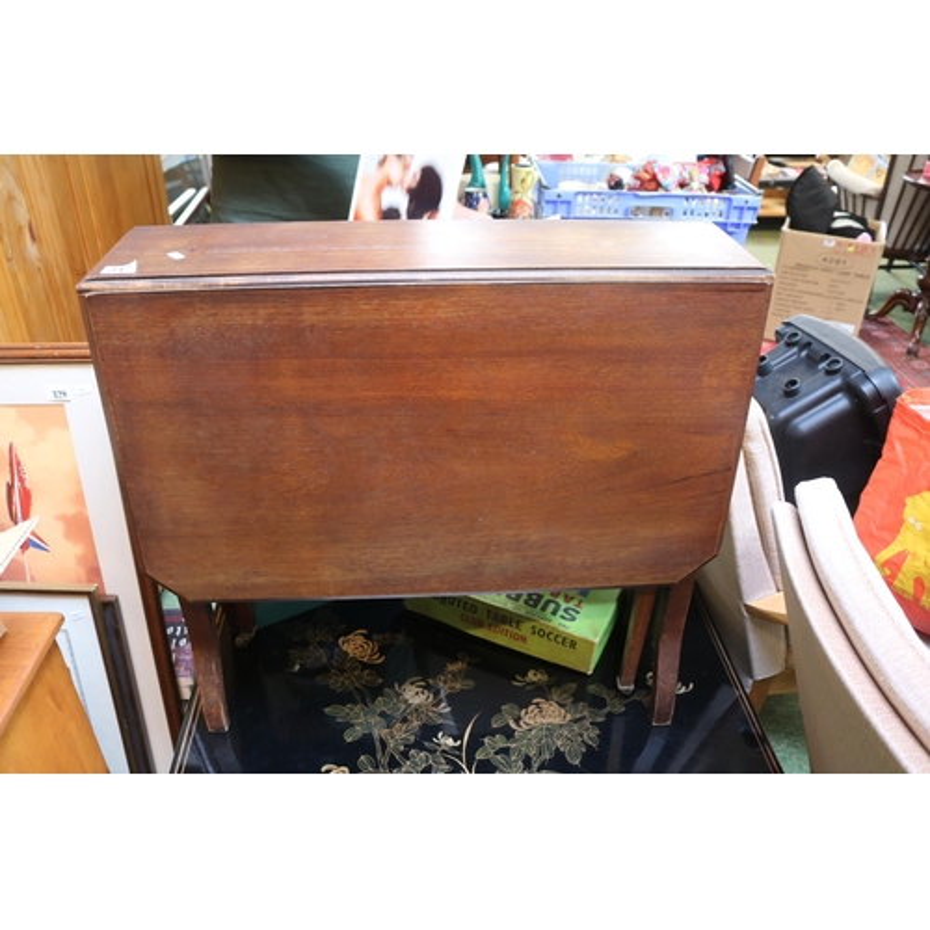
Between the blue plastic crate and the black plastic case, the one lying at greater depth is the blue plastic crate.
